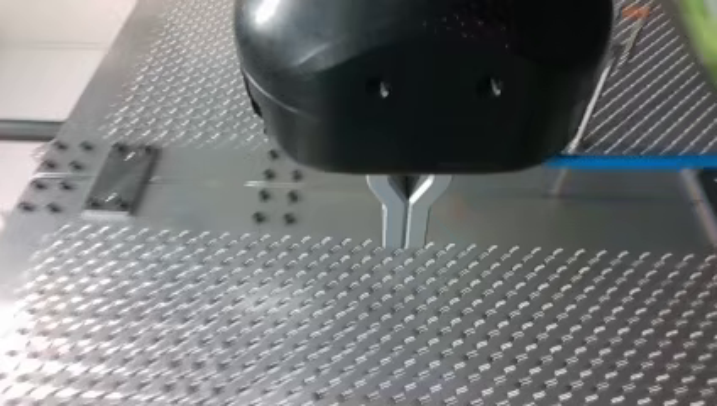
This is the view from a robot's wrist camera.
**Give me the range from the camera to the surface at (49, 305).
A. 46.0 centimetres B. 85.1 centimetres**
A

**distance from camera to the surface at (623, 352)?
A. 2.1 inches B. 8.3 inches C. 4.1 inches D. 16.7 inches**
D

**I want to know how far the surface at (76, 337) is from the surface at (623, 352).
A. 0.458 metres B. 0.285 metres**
A

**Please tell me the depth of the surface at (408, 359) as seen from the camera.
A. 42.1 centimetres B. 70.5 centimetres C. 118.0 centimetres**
A

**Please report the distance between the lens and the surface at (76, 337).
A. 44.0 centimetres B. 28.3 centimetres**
A

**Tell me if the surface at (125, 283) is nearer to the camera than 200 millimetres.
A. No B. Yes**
A

